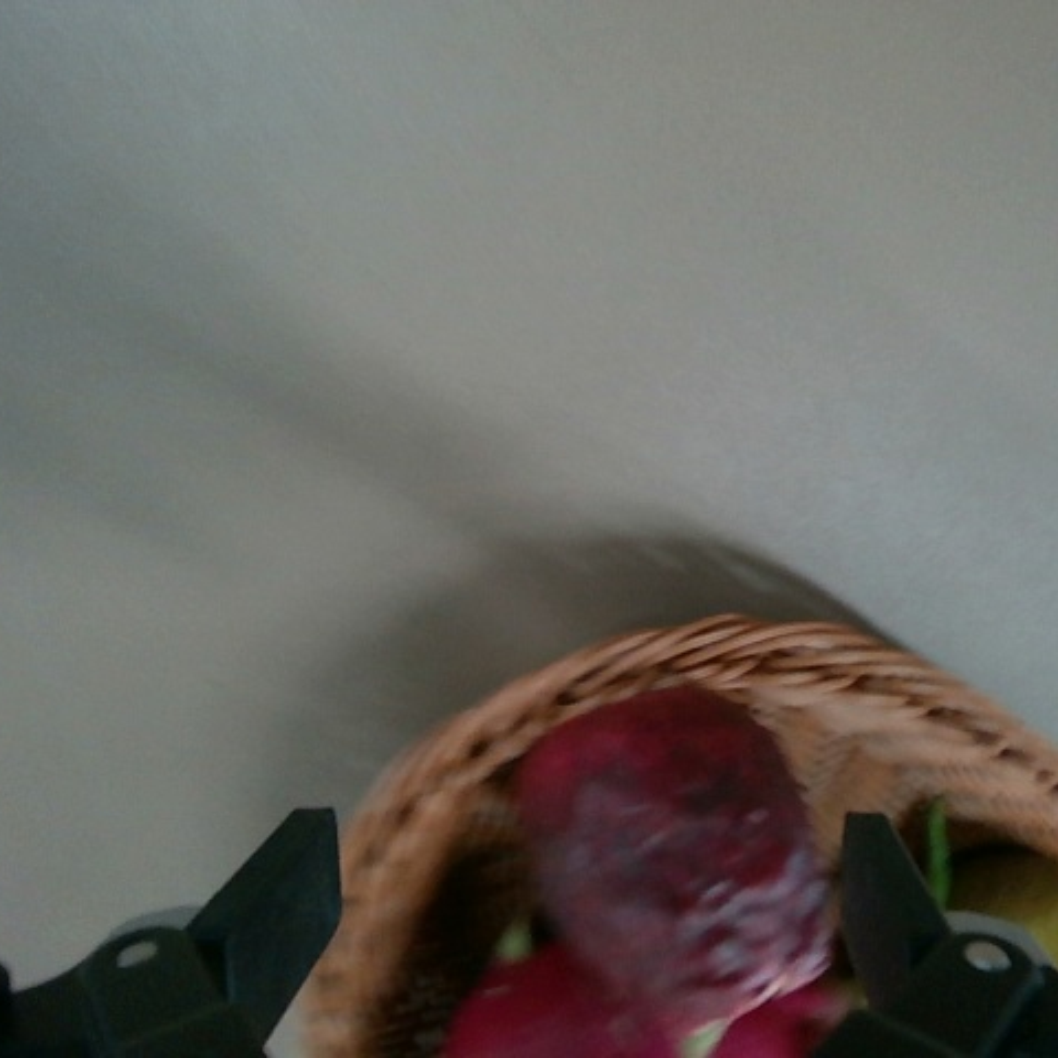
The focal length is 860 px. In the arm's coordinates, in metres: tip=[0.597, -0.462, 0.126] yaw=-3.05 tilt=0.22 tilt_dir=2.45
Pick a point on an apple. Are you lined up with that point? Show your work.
Apple: at (671, 849)
Going straight down, the gripper lands at: (567, 726)
Gap right in the picture ~ 0.022 m
Gap up in the picture ~ -0.022 m
Picture right, in the arm's axes = (cos(yaw), sin(yaw)) = (cos(-3.05), sin(-3.05)) = (-0.996, -0.091)
Picture up, in the arm's axes = (-sin(yaw), cos(yaw)) = (0.091, -0.996)
Move = gap right * picture right + gap up * picture up = 0.022 * (-0.996, -0.091) + (-0.022) * (0.091, -0.996) = (-0.024, 0.020) m
Goal = tip + move = (0.597, -0.462) + (-0.024, 0.020) = (0.573, -0.442) m
Length of the move = sqrt((-0.024)**2 + 0.020**2) = 0.031 m
Lined up (within 0.02 m)? 0.031 >= 0.02, so no
